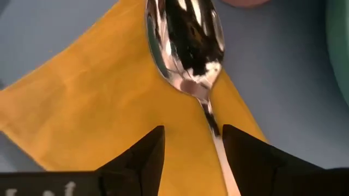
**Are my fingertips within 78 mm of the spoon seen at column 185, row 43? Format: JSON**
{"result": true}

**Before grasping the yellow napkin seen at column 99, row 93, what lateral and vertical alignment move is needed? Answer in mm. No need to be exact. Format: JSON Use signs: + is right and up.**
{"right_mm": -57, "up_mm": 23}

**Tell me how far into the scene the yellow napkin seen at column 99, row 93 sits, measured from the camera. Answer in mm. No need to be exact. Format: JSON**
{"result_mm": 106}

